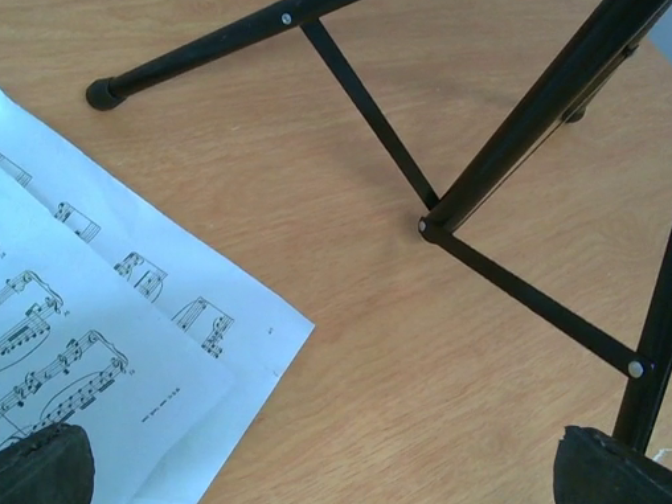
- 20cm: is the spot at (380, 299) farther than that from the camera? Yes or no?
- Yes
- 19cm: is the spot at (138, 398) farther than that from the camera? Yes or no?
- Yes
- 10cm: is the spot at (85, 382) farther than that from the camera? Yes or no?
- Yes
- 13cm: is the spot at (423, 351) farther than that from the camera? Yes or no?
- Yes
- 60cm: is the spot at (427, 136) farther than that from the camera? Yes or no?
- No
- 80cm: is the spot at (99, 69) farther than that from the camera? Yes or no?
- No
